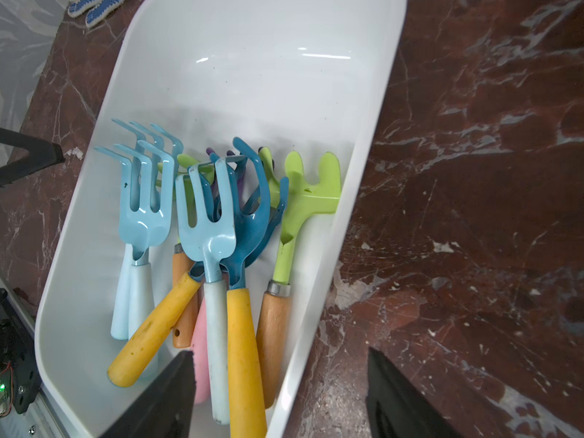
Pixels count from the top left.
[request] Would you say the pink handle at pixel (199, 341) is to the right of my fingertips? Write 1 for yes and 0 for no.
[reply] 0
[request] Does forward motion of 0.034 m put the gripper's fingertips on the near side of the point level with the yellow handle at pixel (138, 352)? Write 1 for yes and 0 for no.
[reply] 1
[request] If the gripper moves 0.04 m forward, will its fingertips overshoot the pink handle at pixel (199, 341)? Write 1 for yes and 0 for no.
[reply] 0
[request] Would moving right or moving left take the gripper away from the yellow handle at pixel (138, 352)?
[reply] right
